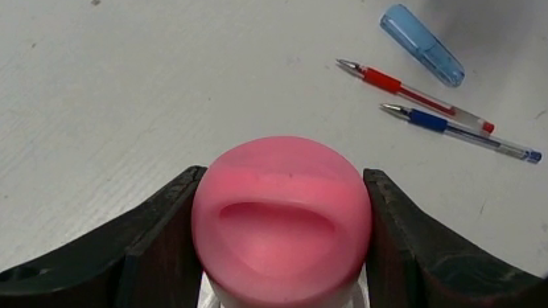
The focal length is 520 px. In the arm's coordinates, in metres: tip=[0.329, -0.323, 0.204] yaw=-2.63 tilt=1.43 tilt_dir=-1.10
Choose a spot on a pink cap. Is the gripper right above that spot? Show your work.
Pink cap: at (280, 216)
Where the gripper would land: (285, 180)
Error right in the picture: about -0.006 m
Error up in the picture: about -0.019 m
Picture right, in the arm's axes = (cos(yaw), sin(yaw)) = (cos(-2.63), sin(-2.63)) = (-0.872, -0.490)
Picture up, in the arm's axes = (-sin(yaw), cos(yaw)) = (0.490, -0.872)
Move = error right * picture right + error up * picture up = -0.006 * (-0.872, -0.490) + (-0.019) * (0.490, -0.872) = (-0.004, 0.020) m
Target = tip + move = (0.329, -0.323) + (-0.004, 0.020) = (0.325, -0.303) m
Distance to move = sqrt((-0.004)^2 + 0.020^2) = 0.02040 m
Lined up (within 0.02 m)? 0.02040 >= 0.02, so no
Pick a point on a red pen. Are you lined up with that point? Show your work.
Red pen: at (369, 74)
Where the gripper would land: (285, 180)
Error right in the picture: about 0.103 m
Error up in the picture: about 0.180 m
Picture right, in the arm's axes = (cos(yaw), sin(yaw)) = (cos(-2.63), sin(-2.63)) = (-0.872, -0.490)
Picture up, in the arm's axes = (-sin(yaw), cos(yaw)) = (0.490, -0.872)
Move = error right * picture right + error up * picture up = 0.103 * (-0.872, -0.490) + 0.180 * (0.490, -0.872) = (-0.002, -0.207) m
Target = tip + move = (0.329, -0.323) + (-0.002, -0.207) = (0.327, -0.530) m
Distance to move = sqrt((-0.002)^2 + (-0.207)^2) = 0.207 m
Lined up (within 0.02 m)? 0.207 >= 0.02, so no
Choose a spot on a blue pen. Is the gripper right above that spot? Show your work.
Blue pen: at (415, 116)
Where the gripper would land: (285, 180)
Error right in the picture: about 0.139 m
Error up in the picture: about 0.148 m
Picture right, in the arm's axes = (cos(yaw), sin(yaw)) = (cos(-2.63), sin(-2.63)) = (-0.872, -0.490)
Picture up, in the arm's axes = (-sin(yaw), cos(yaw)) = (0.490, -0.872)
Move = error right * picture right + error up * picture up = 0.139 * (-0.872, -0.490) + 0.148 * (0.490, -0.872) = (-0.049, -0.197) m
Target = tip + move = (0.329, -0.323) + (-0.049, -0.197) = (0.280, -0.520) m
Distance to move = sqrt((-0.049)^2 + (-0.197)^2) = 0.203 m
Lined up (within 0.02 m)? 0.203 >= 0.02, so no
